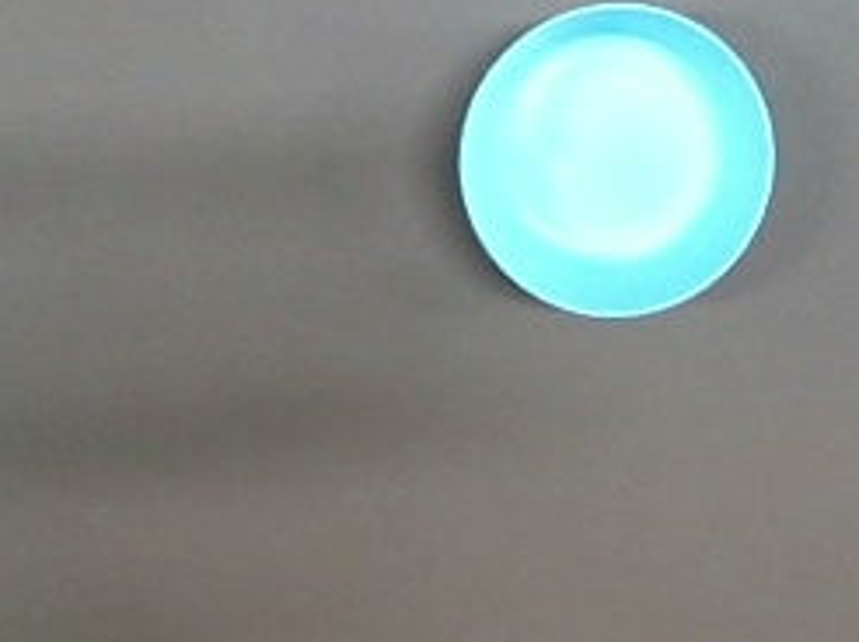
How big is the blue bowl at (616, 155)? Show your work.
Actual span ≈ 12.3 cm
Opposite edges: (462, 160), (773, 160)
Apparent span = 773 - 462 = 311 px
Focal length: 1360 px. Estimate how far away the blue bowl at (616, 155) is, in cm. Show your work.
Depth = focal length · actual span / apparent span = 1360 · 12.3 / 311 = 53.8 cm
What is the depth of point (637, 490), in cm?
59.8
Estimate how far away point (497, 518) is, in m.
0.60
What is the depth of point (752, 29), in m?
0.55
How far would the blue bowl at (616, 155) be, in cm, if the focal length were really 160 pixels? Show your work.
Depth = focal length · actual span / apparent span = 160 · 12.3 / 311 = 6.3 cm
